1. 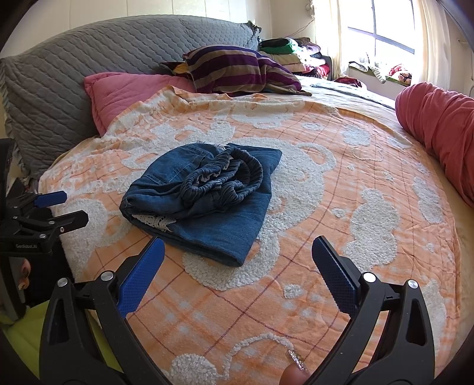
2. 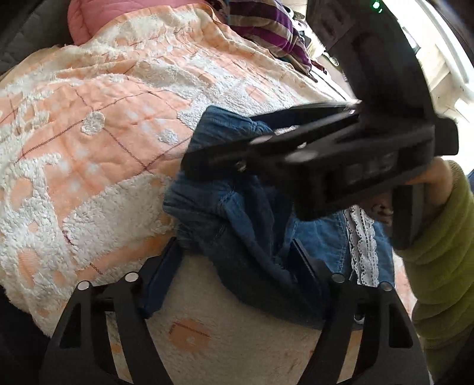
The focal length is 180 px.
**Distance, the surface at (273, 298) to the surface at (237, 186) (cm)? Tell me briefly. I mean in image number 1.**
13.6 centimetres

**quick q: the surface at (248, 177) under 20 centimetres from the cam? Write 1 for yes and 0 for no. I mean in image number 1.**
0

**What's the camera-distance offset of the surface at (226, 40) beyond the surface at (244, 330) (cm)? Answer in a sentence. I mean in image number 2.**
The surface at (226, 40) is farther by 24.3 centimetres.

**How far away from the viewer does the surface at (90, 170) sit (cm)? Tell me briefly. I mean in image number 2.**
9.6 centimetres or so.

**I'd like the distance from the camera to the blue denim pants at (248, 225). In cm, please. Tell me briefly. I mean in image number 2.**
Estimated at 8.7 centimetres.

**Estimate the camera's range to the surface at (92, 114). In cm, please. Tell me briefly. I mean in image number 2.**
Around 11.2 centimetres.

